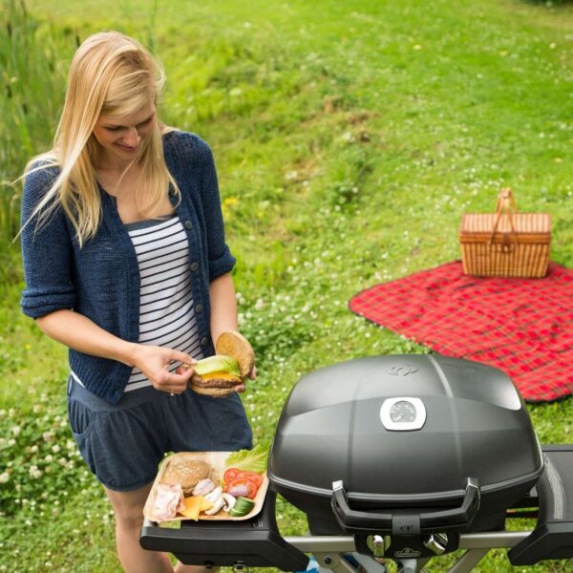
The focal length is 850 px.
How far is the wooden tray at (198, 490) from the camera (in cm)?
197.2
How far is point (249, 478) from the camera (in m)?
2.004
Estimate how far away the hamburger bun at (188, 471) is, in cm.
201.4
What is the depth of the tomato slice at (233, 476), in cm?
201.6
